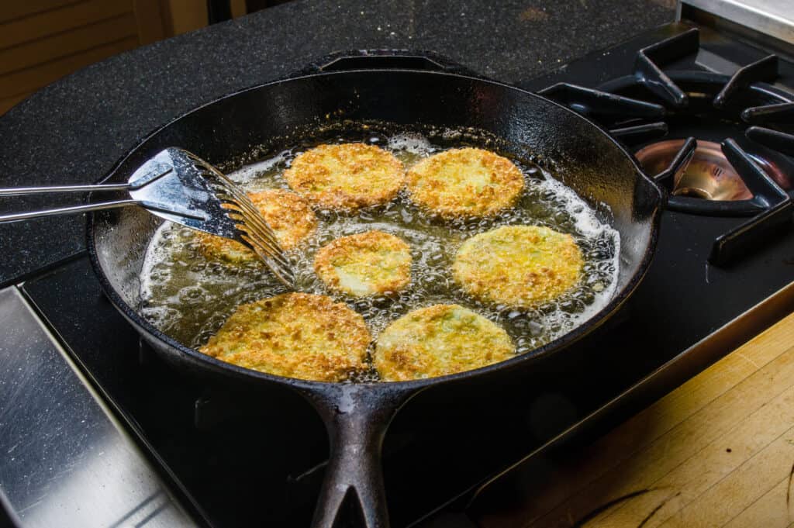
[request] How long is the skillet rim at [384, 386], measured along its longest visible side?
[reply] I'd guess 25.7 centimetres.
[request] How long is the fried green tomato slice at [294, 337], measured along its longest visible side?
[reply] I'd guess 8.6 centimetres.
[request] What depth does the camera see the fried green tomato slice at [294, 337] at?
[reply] Looks like 57.7 centimetres.
